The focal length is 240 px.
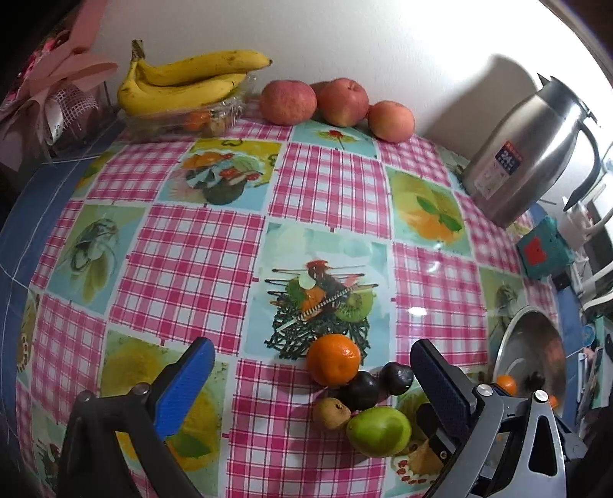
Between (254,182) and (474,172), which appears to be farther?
(474,172)

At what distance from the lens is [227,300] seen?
0.170 metres

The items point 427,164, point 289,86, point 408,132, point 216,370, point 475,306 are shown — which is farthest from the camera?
point 427,164

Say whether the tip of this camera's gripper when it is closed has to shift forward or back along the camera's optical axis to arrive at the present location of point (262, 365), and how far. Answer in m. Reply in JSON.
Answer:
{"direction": "forward", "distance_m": 0.024}

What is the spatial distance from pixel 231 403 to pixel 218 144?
0.273m

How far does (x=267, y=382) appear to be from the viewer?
0.150 metres

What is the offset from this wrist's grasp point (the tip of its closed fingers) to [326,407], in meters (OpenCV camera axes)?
(0.011, 0.053, 0.001)

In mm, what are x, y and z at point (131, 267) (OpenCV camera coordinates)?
(-158, -2, 163)

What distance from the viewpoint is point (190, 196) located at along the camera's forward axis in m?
0.201

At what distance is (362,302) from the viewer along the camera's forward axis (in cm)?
18.7

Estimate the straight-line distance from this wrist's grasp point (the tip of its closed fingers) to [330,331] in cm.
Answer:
4.7

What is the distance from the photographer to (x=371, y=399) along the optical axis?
138mm

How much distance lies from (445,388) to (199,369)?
0.101 meters

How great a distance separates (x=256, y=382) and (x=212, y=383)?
0.105 ft

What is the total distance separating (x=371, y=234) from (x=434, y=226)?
8.8 centimetres

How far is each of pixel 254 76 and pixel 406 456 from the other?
18.76 inches

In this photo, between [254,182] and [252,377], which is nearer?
[252,377]

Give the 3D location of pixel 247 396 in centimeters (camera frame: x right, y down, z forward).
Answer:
(-4.4, 8.8, 14.3)

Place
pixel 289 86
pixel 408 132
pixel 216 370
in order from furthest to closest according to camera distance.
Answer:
pixel 408 132, pixel 289 86, pixel 216 370

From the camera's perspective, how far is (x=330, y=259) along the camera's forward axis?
0.653 ft

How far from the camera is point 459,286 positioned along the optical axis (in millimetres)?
212

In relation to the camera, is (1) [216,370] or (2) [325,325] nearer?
(1) [216,370]

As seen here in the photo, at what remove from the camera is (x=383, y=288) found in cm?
19.6

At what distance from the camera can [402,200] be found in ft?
0.801

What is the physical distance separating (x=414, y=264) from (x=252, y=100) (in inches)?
13.40

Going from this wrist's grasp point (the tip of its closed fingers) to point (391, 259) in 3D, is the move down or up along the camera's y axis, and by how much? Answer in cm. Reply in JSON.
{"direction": "up", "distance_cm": 4.4}

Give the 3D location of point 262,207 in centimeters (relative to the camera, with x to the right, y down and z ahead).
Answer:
(-4.4, -5.7, 20.8)
